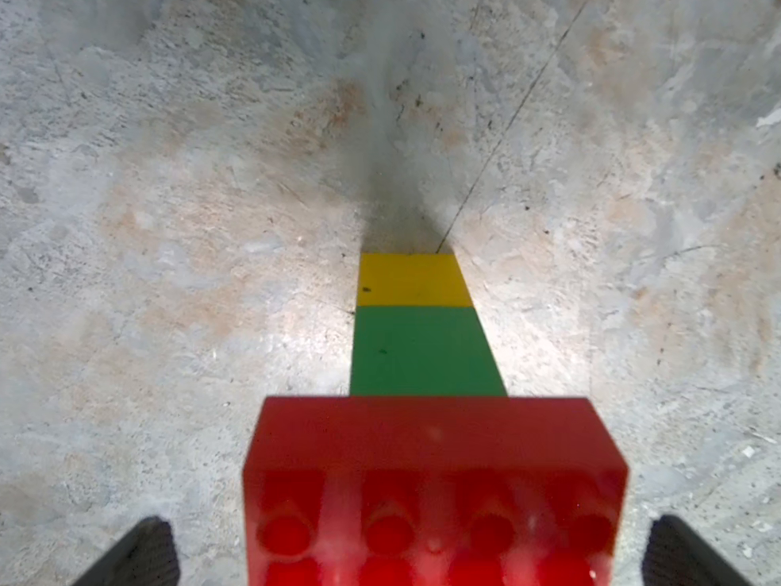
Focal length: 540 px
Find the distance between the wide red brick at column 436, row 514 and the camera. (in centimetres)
The estimated depth of the wide red brick at column 436, row 514 from the camera is 9cm.

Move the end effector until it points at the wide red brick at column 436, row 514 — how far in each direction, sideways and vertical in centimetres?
Lining up the fingers on the wide red brick at column 436, row 514 means moving them 0cm to the right and 1cm up.

